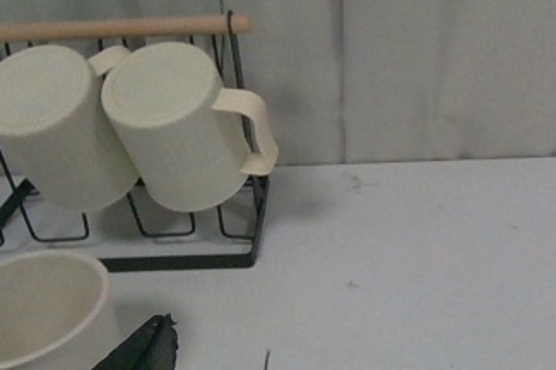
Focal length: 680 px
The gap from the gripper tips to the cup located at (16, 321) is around 38 cm.
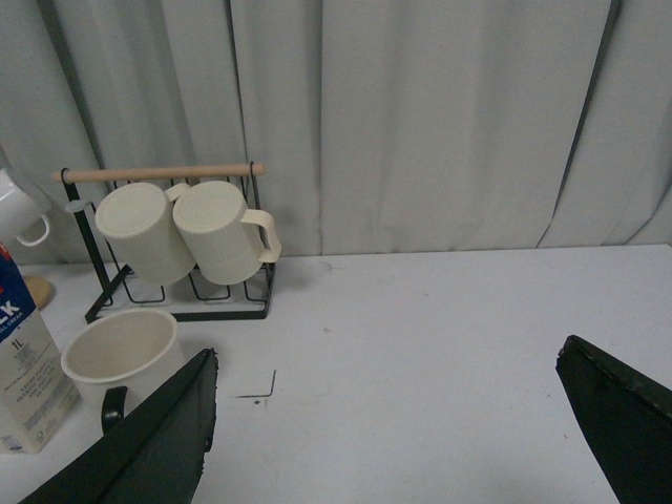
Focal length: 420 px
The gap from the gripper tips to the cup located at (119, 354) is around 38 cm.
